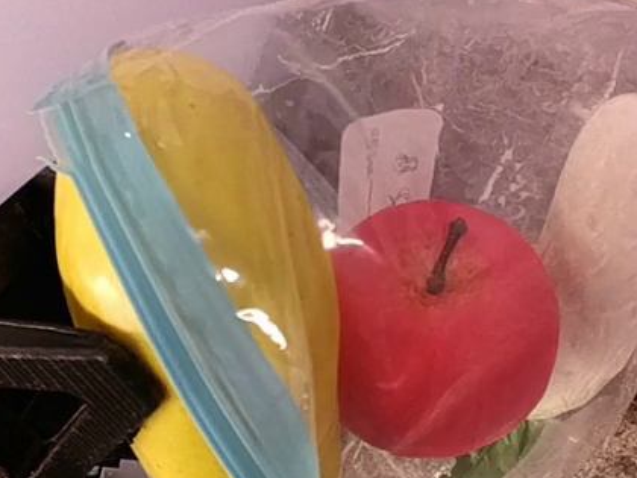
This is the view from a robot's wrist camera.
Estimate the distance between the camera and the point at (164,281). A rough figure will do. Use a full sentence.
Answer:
The camera sees the point at (164,281) at a depth of 75 mm.
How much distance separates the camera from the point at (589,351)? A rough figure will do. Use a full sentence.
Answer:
From the lens, the point at (589,351) is about 210 mm away.
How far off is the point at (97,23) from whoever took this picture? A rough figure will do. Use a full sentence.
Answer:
Looking through the camera, the point at (97,23) is about 574 mm away.
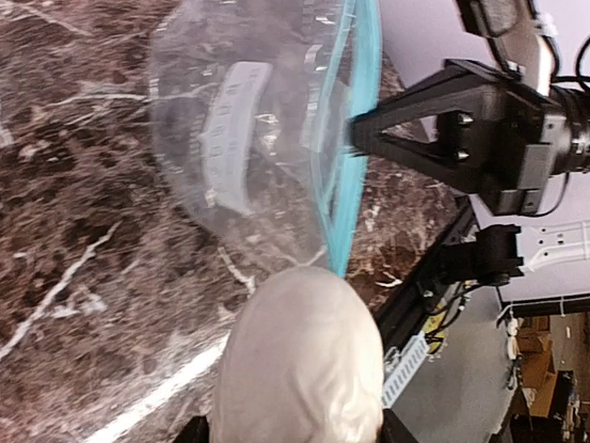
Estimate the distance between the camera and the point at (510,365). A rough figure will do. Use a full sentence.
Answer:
The camera sees the point at (510,365) at a depth of 756 mm.
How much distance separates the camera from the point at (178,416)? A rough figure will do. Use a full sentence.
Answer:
From the lens, the point at (178,416) is about 274 mm away.
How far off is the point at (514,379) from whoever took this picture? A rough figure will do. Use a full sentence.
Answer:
Looking through the camera, the point at (514,379) is about 760 mm away.
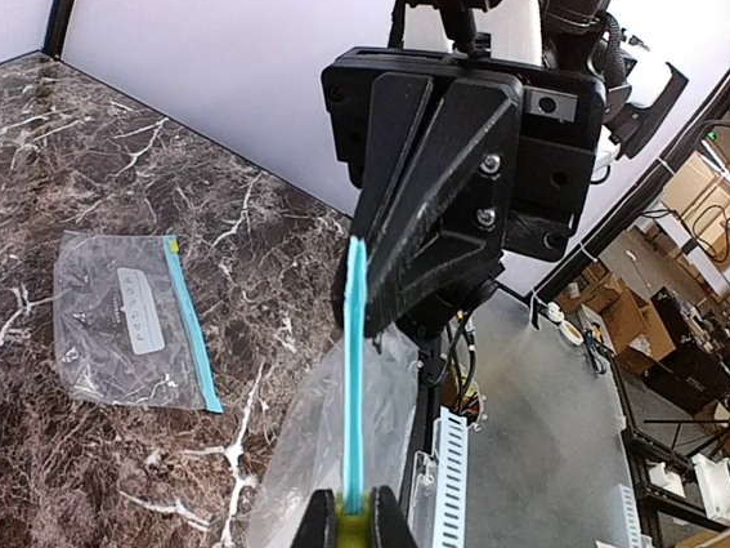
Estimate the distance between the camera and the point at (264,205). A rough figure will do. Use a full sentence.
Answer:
The camera sees the point at (264,205) at a depth of 575 mm.
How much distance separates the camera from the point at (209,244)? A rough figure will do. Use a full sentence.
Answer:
From the lens, the point at (209,244) is about 472 mm away.
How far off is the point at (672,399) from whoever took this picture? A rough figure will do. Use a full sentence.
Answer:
Looking through the camera, the point at (672,399) is about 2948 mm away.
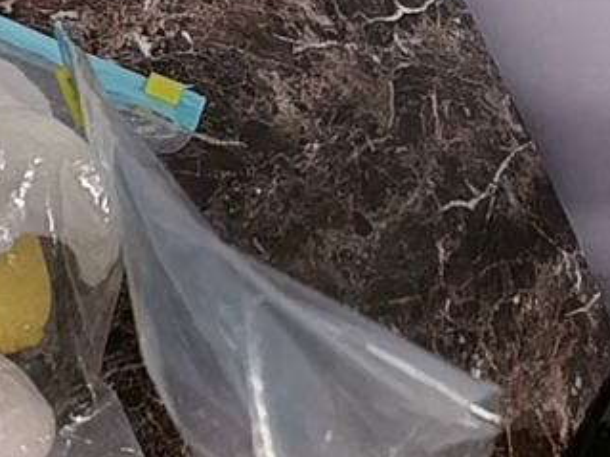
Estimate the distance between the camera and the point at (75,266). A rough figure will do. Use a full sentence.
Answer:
The camera sees the point at (75,266) at a depth of 214 mm.
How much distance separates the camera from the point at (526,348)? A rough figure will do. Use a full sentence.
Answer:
From the lens, the point at (526,348) is about 486 mm away.
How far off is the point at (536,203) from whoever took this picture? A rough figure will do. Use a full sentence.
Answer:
Looking through the camera, the point at (536,203) is about 574 mm away.
